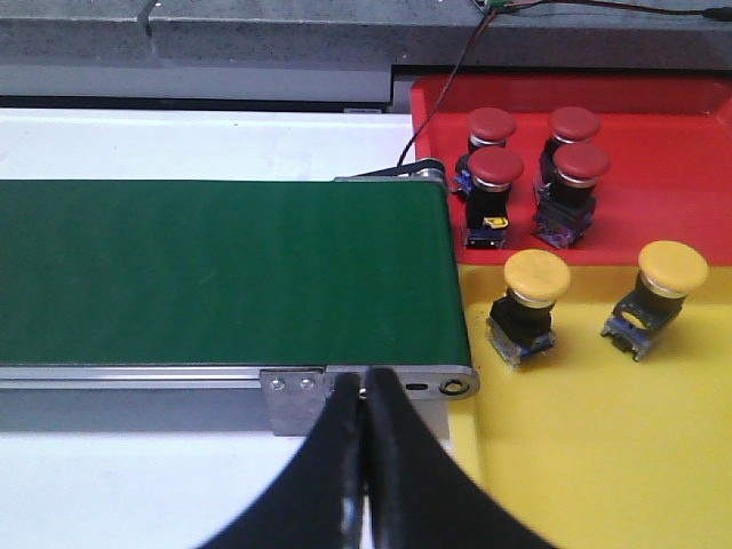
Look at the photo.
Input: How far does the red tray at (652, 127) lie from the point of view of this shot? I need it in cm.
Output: 55.5 cm
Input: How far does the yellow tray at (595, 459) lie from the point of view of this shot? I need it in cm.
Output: 32.6 cm
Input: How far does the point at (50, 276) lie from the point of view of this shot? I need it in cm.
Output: 33.1 cm
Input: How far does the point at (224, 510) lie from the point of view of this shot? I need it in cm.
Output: 31.1 cm
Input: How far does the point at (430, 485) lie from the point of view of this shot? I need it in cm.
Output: 7.3 cm
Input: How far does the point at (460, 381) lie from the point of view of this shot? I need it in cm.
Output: 29.2 cm
